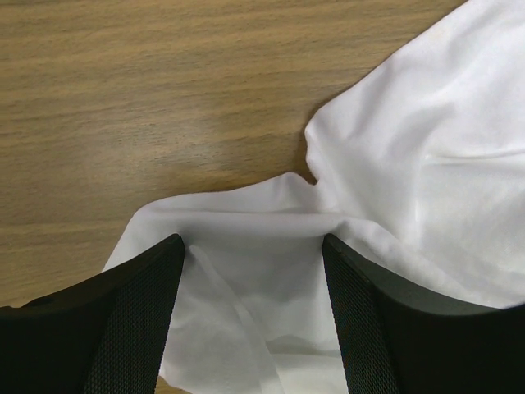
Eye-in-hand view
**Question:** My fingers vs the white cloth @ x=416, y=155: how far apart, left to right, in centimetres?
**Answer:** Close to 7.4 cm to the right.

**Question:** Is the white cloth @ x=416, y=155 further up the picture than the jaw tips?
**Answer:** Yes.

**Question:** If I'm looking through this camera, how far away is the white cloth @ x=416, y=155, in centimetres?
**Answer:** The white cloth @ x=416, y=155 sits about 14.3 cm away.

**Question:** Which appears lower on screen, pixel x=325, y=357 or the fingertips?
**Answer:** Pixel x=325, y=357 is lower in the shot.

